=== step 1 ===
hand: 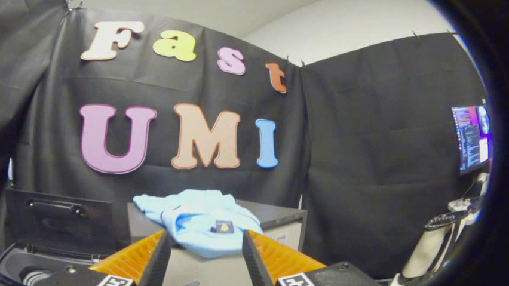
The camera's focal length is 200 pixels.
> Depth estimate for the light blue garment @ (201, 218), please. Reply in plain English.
Close to 11.2 inches.
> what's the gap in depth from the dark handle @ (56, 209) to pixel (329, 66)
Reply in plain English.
Approximately 39.4 inches.
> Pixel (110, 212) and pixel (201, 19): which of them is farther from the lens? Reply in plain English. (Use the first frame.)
That would be pixel (201, 19).
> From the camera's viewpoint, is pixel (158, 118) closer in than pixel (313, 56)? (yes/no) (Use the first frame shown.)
yes
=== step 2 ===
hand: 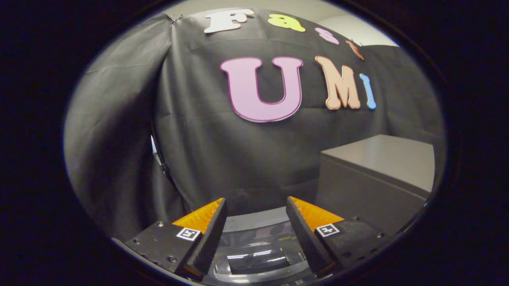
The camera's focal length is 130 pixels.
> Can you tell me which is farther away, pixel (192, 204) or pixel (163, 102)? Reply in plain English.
Pixel (192, 204) is further away.
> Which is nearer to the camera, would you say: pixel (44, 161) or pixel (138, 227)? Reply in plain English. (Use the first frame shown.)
Pixel (138, 227) is closer to the camera.
